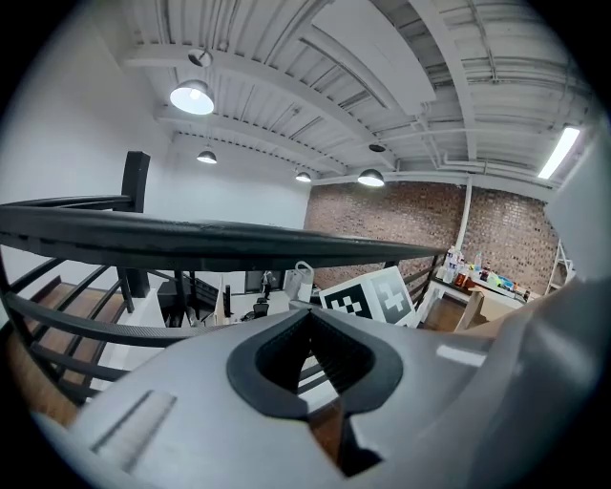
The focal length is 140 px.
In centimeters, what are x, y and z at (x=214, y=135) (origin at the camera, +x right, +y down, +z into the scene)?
(-282.8, -326.9, 336.1)

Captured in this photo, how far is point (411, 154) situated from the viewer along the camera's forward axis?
264.8 cm

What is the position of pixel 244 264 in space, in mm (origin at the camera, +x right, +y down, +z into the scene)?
(-103, 37, 228)

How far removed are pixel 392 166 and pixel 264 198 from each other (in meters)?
4.304

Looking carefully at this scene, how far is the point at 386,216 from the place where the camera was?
348.6 cm

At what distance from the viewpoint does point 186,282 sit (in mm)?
3271

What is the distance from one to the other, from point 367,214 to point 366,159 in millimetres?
1659

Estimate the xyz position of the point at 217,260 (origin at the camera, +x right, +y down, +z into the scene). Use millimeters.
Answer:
(-140, 29, 203)

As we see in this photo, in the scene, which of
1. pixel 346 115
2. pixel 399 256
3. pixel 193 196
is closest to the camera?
pixel 399 256

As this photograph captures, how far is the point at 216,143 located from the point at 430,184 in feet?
20.247

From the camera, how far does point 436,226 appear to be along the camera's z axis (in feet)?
8.069

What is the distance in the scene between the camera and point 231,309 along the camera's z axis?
4.649 m

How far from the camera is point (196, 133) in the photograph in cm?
311.7

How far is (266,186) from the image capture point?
16.772 ft

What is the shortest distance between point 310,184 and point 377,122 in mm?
4270

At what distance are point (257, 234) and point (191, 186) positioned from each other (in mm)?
5300

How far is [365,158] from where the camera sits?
3.675m

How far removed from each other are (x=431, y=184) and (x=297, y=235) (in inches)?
150.93

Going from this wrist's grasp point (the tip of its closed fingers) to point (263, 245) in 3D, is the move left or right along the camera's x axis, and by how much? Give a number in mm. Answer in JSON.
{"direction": "left", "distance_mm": 78}

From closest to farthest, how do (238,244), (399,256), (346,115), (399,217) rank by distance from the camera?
1. (238,244)
2. (399,256)
3. (346,115)
4. (399,217)

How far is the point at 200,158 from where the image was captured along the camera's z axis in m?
2.730

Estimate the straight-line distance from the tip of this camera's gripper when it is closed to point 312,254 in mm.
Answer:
185

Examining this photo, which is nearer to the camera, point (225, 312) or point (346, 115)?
point (346, 115)

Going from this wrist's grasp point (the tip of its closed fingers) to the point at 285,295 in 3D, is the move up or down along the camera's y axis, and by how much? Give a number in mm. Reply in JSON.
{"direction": "down", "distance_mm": 2482}

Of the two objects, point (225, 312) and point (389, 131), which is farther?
point (225, 312)

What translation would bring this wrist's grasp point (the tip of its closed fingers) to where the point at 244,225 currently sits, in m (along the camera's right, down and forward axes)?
(-0.109, -0.079, 0.114)

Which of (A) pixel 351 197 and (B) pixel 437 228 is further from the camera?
(A) pixel 351 197
